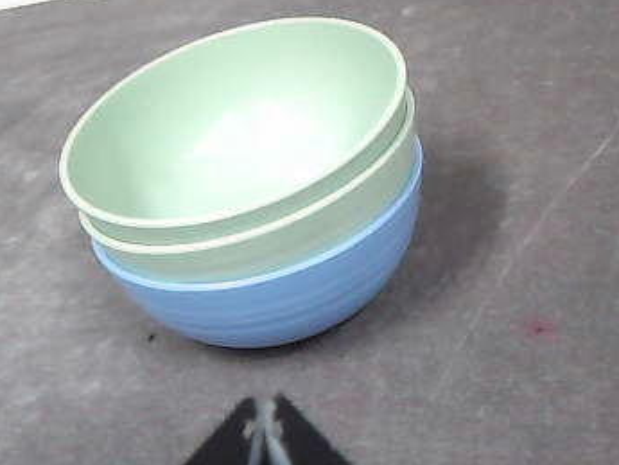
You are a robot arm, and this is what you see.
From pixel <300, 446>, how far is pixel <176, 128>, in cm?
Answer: Around 26.9 cm, point to point.
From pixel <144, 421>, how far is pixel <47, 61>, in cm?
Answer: Around 45.0 cm, point to point.
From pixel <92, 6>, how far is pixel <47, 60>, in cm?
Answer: Around 12.1 cm, point to point.
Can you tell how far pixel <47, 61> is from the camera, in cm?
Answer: Maybe 66.9 cm.
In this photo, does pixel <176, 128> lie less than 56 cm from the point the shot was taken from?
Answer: yes
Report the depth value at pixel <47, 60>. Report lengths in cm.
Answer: Looks like 66.9 cm.
